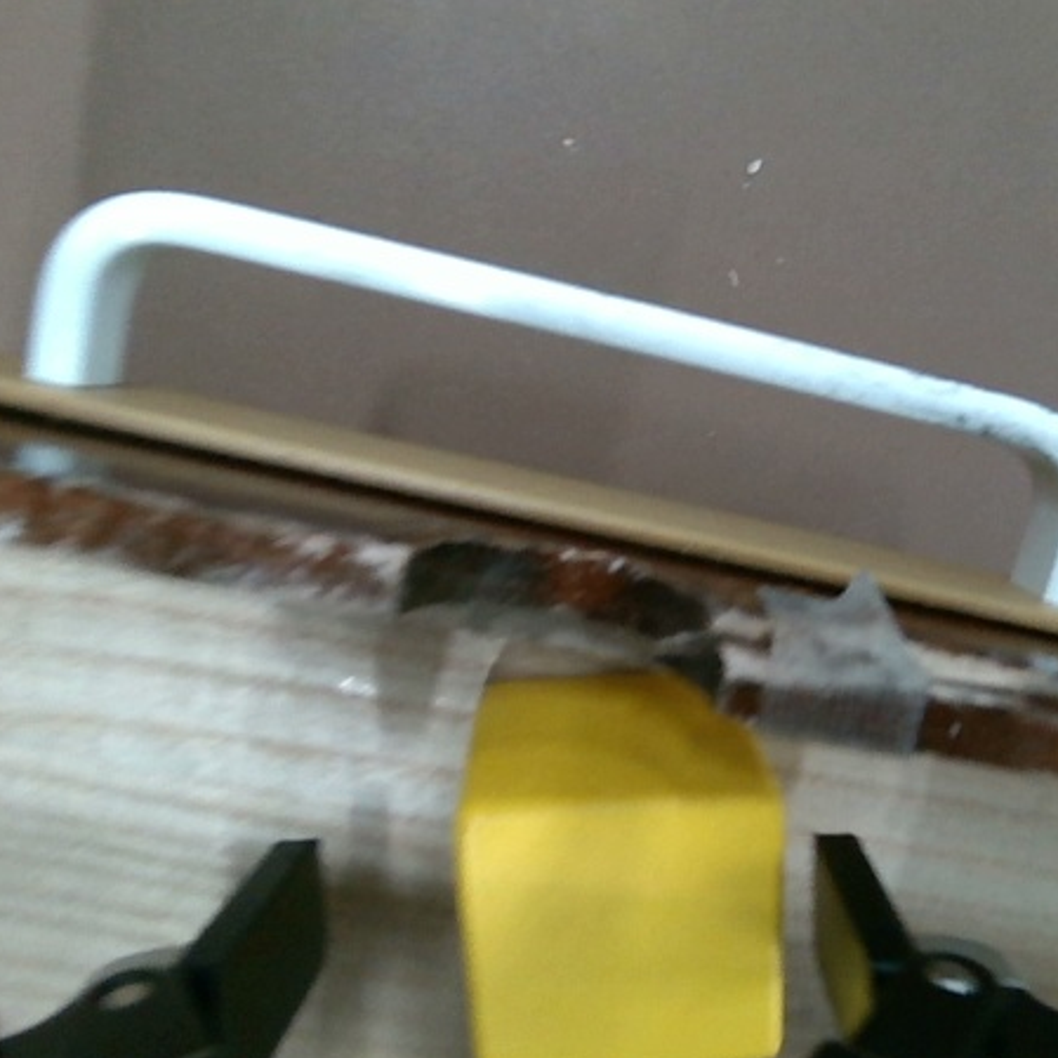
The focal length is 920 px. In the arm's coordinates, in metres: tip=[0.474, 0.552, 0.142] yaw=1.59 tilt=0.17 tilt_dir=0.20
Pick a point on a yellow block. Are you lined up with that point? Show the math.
Yellow block: pixel (613, 868)
Going straight down, the gripper lands at: (569, 861)
Gap right in the picture ~ 0.008 m
Gap up in the picture ~ 0.020 m
Picture right, in the arm's axes = (cos(yaw), sin(yaw)) = (cos(1.59), sin(1.59)) = (-0.019, 1.000)
Picture up, in the arm's axes = (-sin(yaw), cos(yaw)) = (-1.000, -0.019)
Move = gap right * picture right + gap up * picture up = 0.008 * (-0.019, 1.000) + 0.020 * (-1.000, -0.019) = (-0.020, 0.008) m
Target = tip + move = (0.474, 0.552) + (-0.020, 0.008) = (0.454, 0.560) m
Distance to move = sqrt((-0.020)**2 + 0.008**2) = 0.022 m
Lined up (within 0.02 m)? 0.022 >= 0.02, so no
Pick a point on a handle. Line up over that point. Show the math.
Handle: pixel (576, 314)
Going straight down, the gripper lands at: (569, 861)
Gap right in the picture ~ 0.005 m
Gap up in the picture ~ 0.096 m
Picture right, in the arm's axes = (cos(yaw), sin(yaw)) = (cos(1.59), sin(1.59)) = (-0.019, 1.000)
Picture up, in the arm's axes = (-sin(yaw), cos(yaw)) = (-1.000, -0.019)
Move = gap right * picture right + gap up * picture up = 0.005 * (-0.019, 1.000) + 0.096 * (-1.000, -0.019) = (-0.096, 0.003) m
Target = tip + move = (0.474, 0.552) + (-0.096, 0.003) = (0.378, 0.555) m
Distance to move = sqrt((-0.096)**2 + 0.003**2) = 0.096 m
Already lined up (within 0.02 m)? 0.096 >= 0.02, so no
